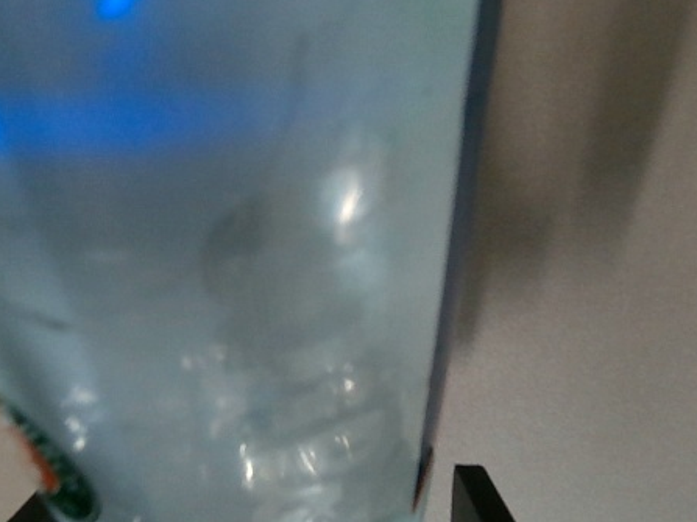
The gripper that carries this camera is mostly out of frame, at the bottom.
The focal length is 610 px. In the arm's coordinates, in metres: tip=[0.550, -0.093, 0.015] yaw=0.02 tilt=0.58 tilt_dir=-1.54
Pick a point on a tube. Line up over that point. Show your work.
Tube: at (200, 248)
Spot straight below the gripper: (278, 426)
Gap right in the image ≈ -0.008 m
Gap up in the image ≈ 0.087 m
Image right, in the arm's axes = (cos(yaw), sin(yaw)) = (cos(0.02), sin(0.02)) = (1.000, 0.020)
Image up, in the arm's axes = (-sin(yaw), cos(yaw)) = (-0.020, 1.000)
Move = gap right * image right + gap up * image up = -0.008 * (1.000, 0.020) + 0.087 * (-0.020, 1.000) = (-0.010, 0.087) m
New position = tip + move = (0.550, -0.093) + (-0.010, 0.087) = (0.540, -0.006) m
Distance to move = sqrt((-0.010)^2 + 0.087^2) = 0.088 m
Lined up to begin with (within 0.02 m)? 0.088 >= 0.02, so no
